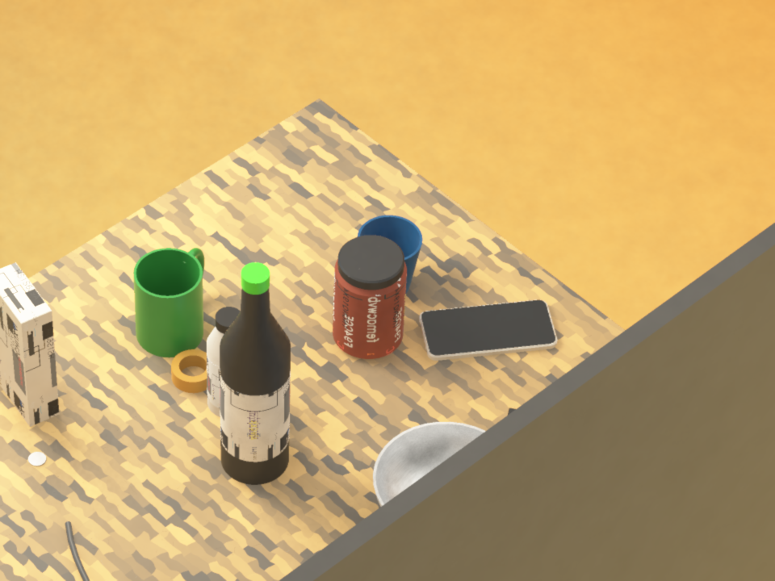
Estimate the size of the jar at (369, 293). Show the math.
Physical size ≈ 14.6 cm
Endpoints: (367, 358), (371, 235)
Size in pixels = √((371 − 367)² + (358 − 235)²) = 123 px
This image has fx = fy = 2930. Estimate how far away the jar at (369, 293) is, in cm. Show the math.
Depth = focal length × physical size ÷ size in pixels = 2930 × 14.6 ÷ 123 = 347.8 cm
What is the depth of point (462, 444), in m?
3.251
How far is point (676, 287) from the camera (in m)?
4.678
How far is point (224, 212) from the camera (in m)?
3.522
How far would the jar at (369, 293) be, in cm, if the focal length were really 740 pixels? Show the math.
Depth = focal length × physical size ÷ size in pixels = 740 × 14.6 ÷ 123 = 87.8 cm
